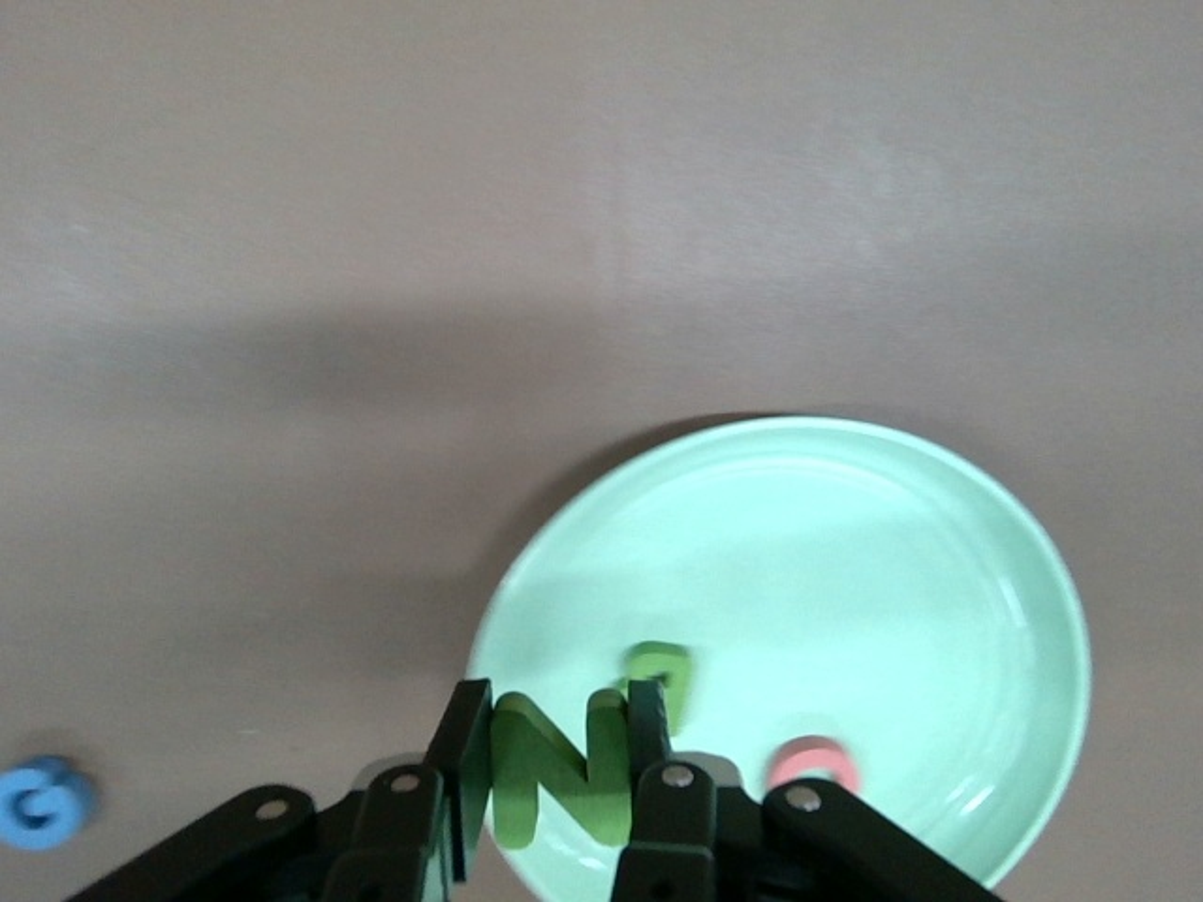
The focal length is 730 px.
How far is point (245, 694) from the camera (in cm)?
24.9
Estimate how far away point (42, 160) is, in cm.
21.2
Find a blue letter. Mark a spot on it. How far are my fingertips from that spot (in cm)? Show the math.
Where the fingertips would meet: pixel (557, 718), depth ≈ 16.4 cm
Blue letter: pixel (44, 803), depth ≈ 25.0 cm
Ahead = object depth - fingertip depth = 25.0 - 16.4 = 8.6 cm
Right of the fingertips ≈ -18.4 cm
Down from the fingertips ≈ 6.1 cm
Distance = √(ahead² + right² + down²) = √(8.6² + (-18.4)² + 6.1²) = 21.2 cm
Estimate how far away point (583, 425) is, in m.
0.23
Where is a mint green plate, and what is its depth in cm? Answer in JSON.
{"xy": [901, 544], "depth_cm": 24.0}
